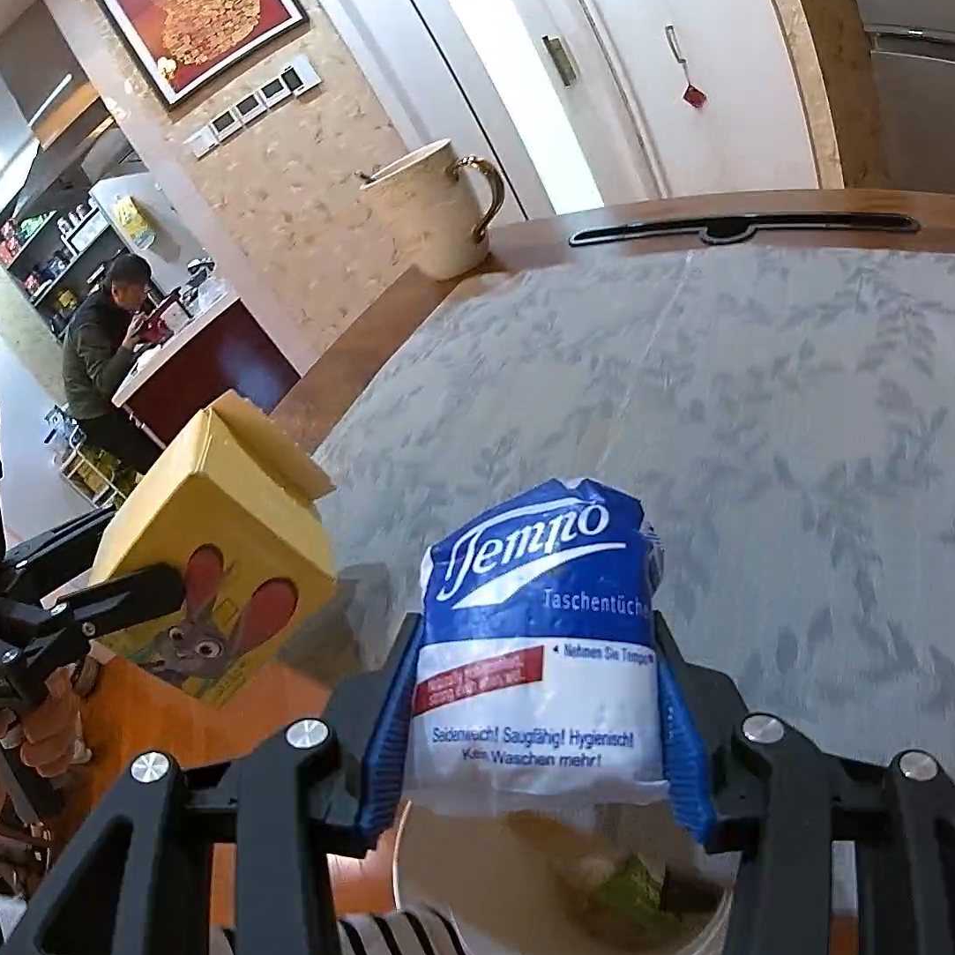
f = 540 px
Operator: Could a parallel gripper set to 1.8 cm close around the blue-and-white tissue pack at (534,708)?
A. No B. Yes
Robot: A.
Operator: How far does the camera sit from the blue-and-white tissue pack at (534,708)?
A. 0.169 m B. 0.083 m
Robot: B.
